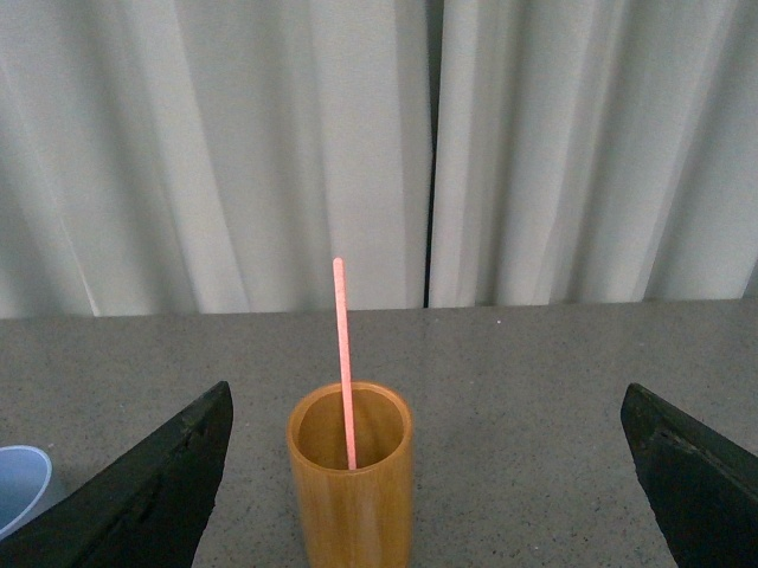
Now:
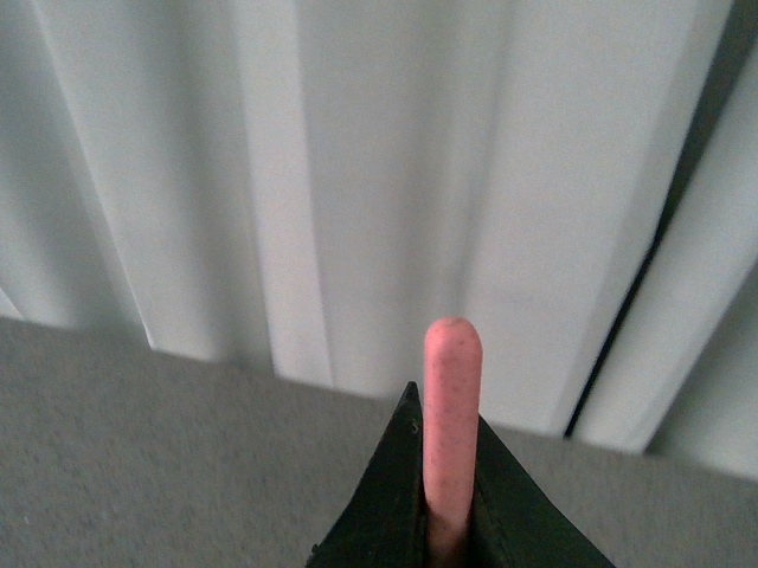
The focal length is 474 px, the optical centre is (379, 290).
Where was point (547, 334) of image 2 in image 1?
[385, 226]
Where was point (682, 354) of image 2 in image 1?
[466, 221]
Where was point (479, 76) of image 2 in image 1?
[304, 65]
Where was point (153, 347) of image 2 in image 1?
[97, 314]
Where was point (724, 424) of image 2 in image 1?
[512, 274]
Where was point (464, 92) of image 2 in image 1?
[298, 76]
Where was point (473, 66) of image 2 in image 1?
[299, 59]
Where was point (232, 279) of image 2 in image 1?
[158, 244]
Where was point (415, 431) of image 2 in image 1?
on the gripper
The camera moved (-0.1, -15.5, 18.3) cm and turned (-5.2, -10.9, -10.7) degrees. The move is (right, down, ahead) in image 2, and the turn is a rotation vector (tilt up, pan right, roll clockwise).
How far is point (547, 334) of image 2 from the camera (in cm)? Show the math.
Match in image 1: (385, 226)
Lens distortion: small
Corrected for the turn = (385, 226) rotated by (5.2, 10.9, 10.7) degrees = (493, 191)
Disparity in y = 191 − 334 = -143 px
Pixels from centre = 191 − 290 = -99 px
Depth = (focal length × move down − pixels from centre × move ahead) / disparity = (474 × (-15.5) − (-99) × 18.3) / (-143) = (-7347 − (-1811.7)) / (-143) = -5535.3 / (-143) = 38.7 cm
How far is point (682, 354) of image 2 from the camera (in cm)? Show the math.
Match in image 1: (466, 221)
Lens distortion: small
Corrected for the turn = (466, 221) rotated by (5.2, 10.9, 10.7) degrees = (582, 199)
Disparity in y = 199 − 354 = -155 px
Pixels from centre = 199 − 290 = -91 px
Depth = (focal length × move down − pixels from centre × move ahead) / disparity = (474 × (-15.5) − (-91) × 18.3) / (-155) = (-7347 − (-1665.3)) / (-155) = -5681.7 / (-155) = 36.7 cm
